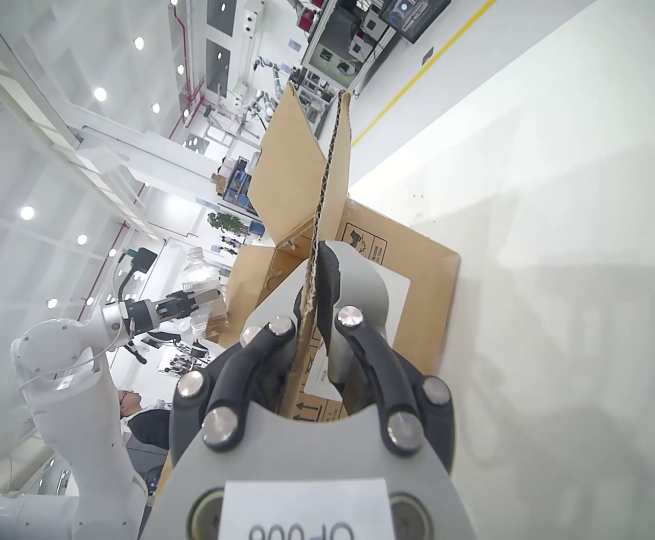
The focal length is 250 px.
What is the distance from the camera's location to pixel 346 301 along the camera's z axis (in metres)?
0.092

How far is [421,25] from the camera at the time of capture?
2.007 metres

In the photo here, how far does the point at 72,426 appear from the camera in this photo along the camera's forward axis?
32.3 cm

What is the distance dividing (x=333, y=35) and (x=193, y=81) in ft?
16.133

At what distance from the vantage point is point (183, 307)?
431 mm

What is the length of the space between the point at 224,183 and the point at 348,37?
3.681 metres

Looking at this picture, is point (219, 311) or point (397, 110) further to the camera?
point (397, 110)

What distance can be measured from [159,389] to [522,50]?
23.418 feet

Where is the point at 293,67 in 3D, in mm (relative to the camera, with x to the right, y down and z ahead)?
(-474, -3994, 4898)

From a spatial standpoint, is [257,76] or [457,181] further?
[257,76]

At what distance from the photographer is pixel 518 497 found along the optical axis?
152 millimetres

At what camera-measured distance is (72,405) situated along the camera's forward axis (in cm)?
31.9

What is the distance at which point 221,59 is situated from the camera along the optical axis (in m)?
5.706

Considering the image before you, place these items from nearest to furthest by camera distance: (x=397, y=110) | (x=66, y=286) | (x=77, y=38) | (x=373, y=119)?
(x=397, y=110)
(x=373, y=119)
(x=77, y=38)
(x=66, y=286)

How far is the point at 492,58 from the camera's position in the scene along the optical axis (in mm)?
1170

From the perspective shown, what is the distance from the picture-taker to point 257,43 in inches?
194.80

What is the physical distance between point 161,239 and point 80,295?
2.335 metres

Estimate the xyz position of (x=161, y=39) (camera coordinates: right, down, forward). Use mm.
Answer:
(-3552, -5117, 5250)

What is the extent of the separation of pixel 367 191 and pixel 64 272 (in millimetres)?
7464

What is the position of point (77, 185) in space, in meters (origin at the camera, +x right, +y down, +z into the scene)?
(-5.136, -1.630, 5.010)

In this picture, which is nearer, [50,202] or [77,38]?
[77,38]

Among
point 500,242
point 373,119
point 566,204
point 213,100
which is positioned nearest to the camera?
point 566,204

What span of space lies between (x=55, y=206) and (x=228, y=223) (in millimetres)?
3402
